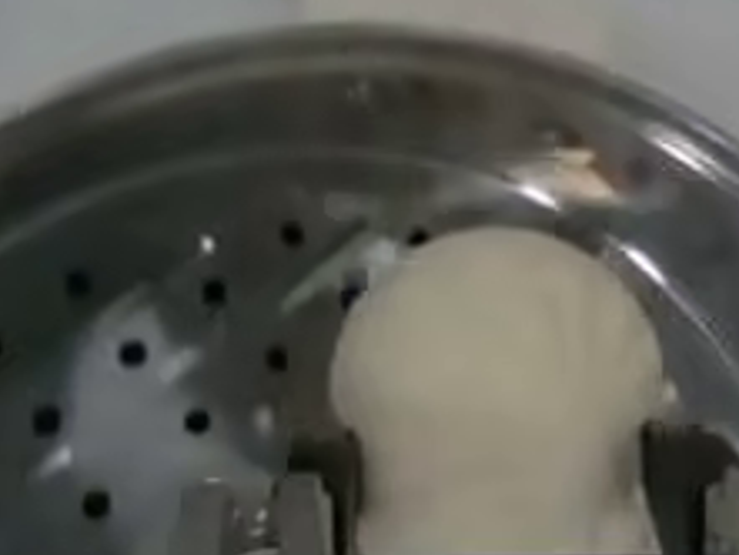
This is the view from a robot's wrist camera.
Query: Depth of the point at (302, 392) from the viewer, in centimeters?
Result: 29.0 centimetres.
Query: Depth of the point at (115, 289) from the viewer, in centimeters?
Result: 27.5 centimetres.
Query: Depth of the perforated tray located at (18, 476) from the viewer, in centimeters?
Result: 26.7 centimetres.
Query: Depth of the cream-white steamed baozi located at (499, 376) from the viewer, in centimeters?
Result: 22.4 centimetres.
